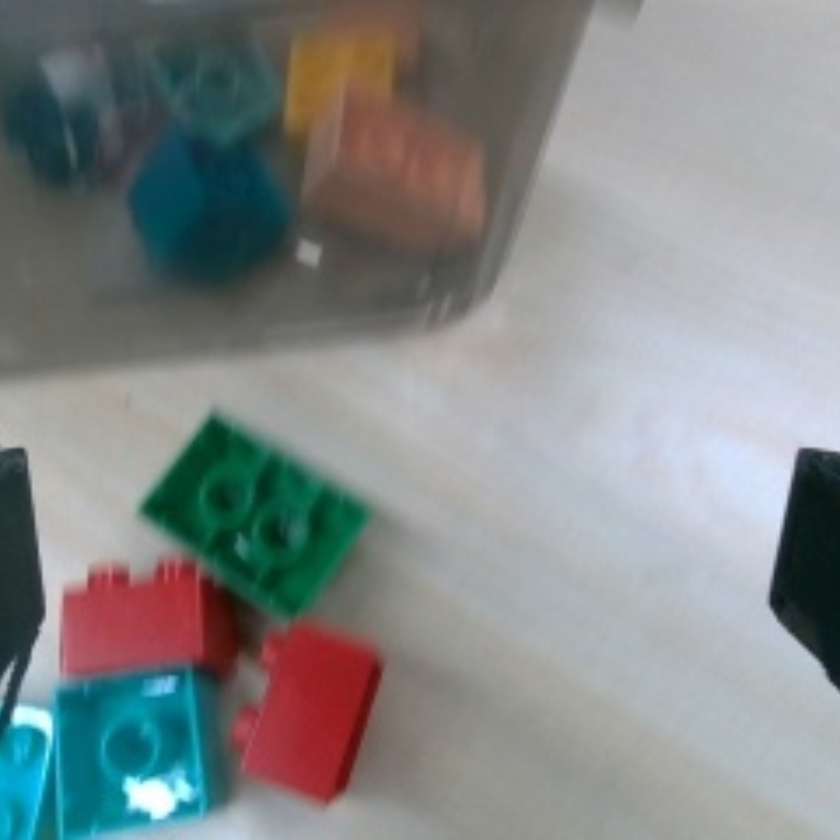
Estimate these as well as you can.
Would the green brick at 271,523 go between two walls 2 cm apart? Answer yes or no. Answer: No.
